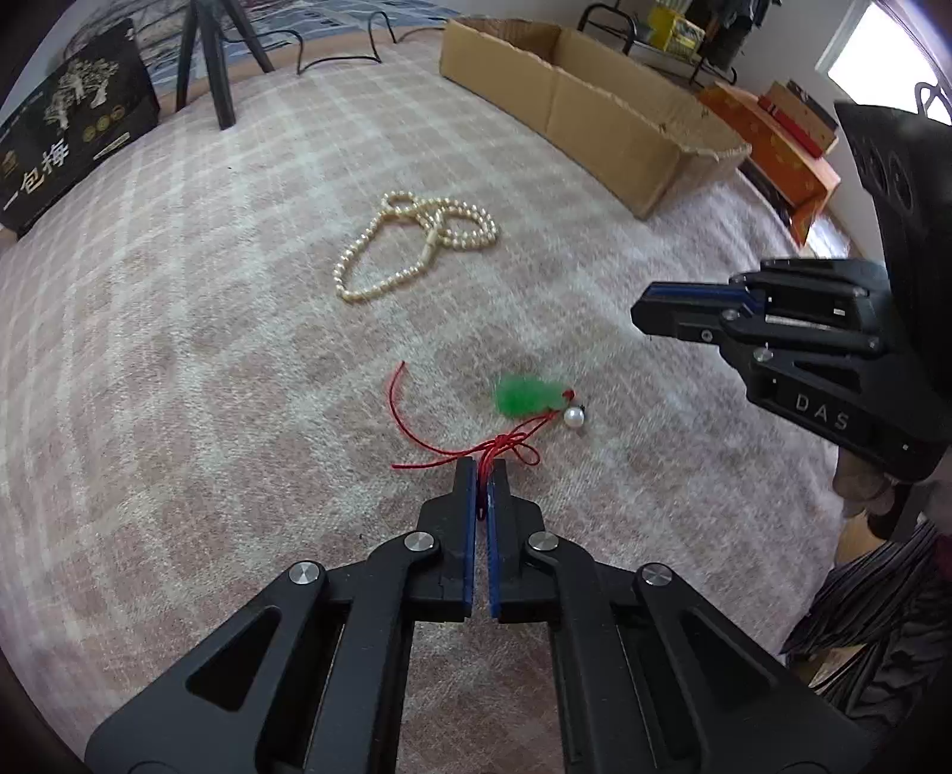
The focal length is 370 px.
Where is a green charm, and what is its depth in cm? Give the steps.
Pixel: (520, 396)
Endpoints: (531, 377), (531, 415)
Size in the image = 415 − 377 = 38 px
Real size ≈ 1.6 cm
Distance = focal length × real size / size in the image = 370 × 1.6 / 38 = 15.6 cm
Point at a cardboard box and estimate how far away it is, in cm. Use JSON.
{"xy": [636, 130], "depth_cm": 16.8}
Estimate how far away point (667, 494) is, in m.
0.141
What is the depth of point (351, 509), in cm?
11.8
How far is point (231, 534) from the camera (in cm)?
10.4
